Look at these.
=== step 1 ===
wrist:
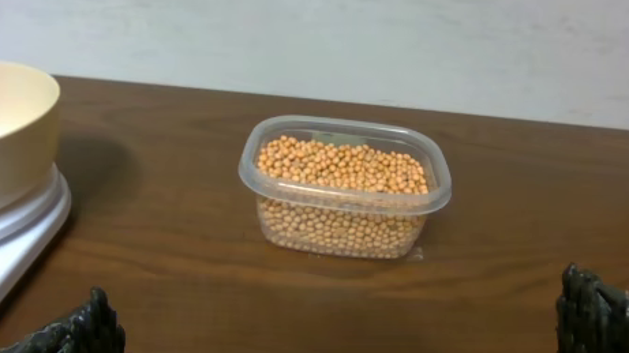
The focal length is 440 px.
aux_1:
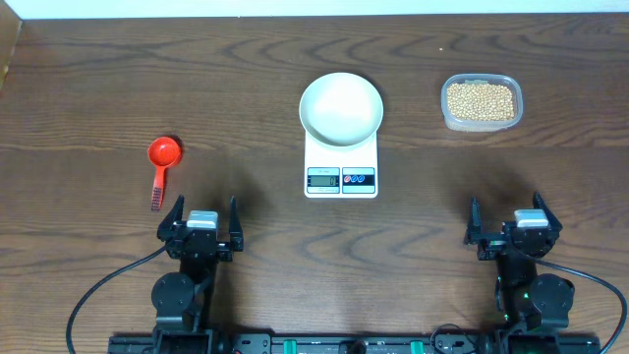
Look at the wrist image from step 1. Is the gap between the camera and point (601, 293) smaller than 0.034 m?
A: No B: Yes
A
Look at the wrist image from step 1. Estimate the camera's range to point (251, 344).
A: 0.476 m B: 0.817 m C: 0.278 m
C
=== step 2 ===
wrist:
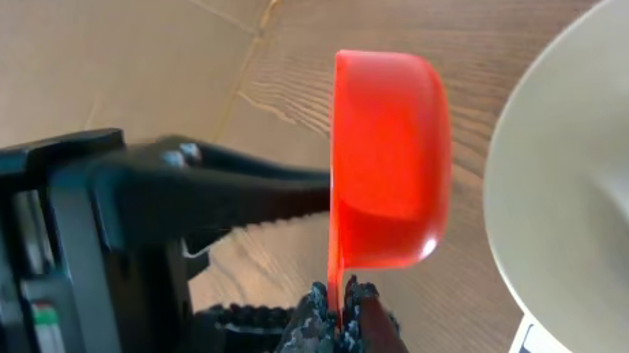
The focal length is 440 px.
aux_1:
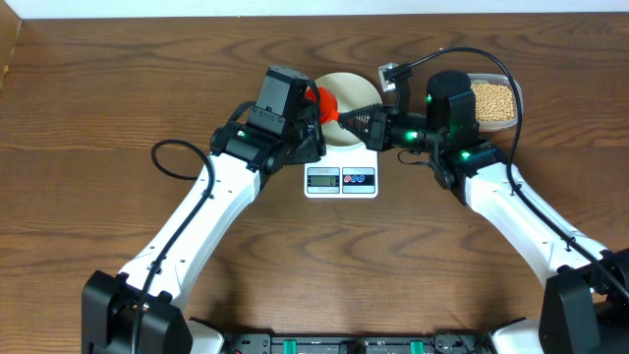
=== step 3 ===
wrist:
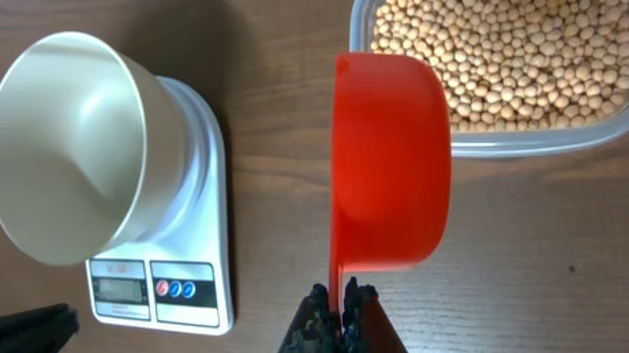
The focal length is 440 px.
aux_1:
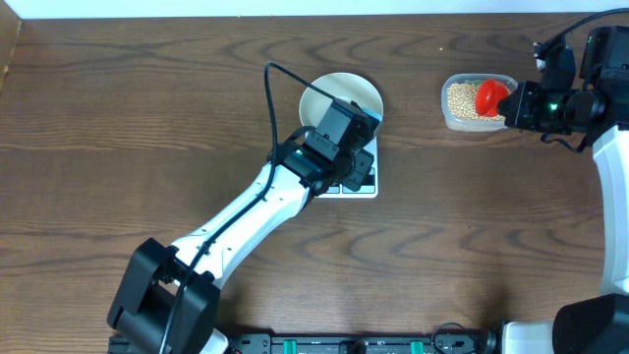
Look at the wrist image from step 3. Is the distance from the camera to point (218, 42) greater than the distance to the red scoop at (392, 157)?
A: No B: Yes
B
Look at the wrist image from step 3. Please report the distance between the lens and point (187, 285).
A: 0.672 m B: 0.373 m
B
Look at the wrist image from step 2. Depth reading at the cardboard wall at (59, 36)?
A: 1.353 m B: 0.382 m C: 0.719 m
C
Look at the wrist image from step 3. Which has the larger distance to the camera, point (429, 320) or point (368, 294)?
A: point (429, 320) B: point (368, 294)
A
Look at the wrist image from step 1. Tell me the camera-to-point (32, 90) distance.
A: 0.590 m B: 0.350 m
B
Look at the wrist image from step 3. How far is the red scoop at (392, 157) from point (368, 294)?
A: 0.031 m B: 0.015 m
A
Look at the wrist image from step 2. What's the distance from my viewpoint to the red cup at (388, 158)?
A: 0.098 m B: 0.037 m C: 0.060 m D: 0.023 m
A
